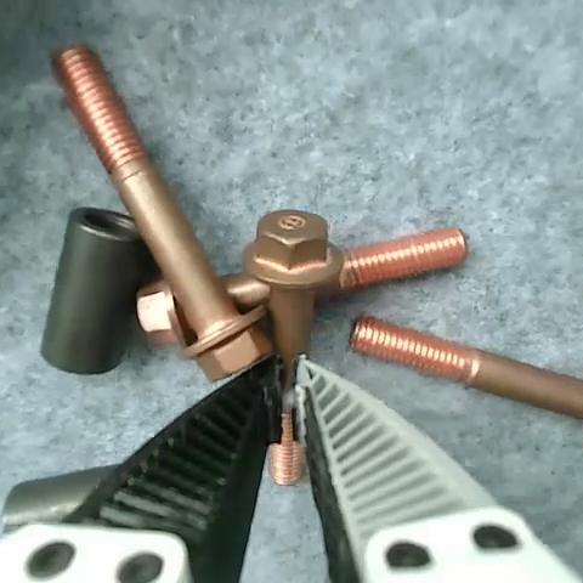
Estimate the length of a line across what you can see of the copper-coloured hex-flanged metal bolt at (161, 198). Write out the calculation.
Physical span ≈ 7.4 cm
Endpoints: (94, 52), (241, 370)
Apparent span = sqrt((241 - 94)^2 + (370 - 52)^2) = 350 px
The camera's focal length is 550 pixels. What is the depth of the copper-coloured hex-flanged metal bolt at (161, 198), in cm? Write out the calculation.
Depth = focal length * physical span / apparent span = 550 * 7.4 / 350 = 11.6 cm
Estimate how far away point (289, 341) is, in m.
0.120
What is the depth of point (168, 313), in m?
0.117
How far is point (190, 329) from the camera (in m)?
0.118
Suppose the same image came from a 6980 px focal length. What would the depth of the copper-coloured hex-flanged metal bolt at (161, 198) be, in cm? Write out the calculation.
Depth = focal length * physical span / apparent span = 6980 * 7.4 / 350 = 147.6 cm
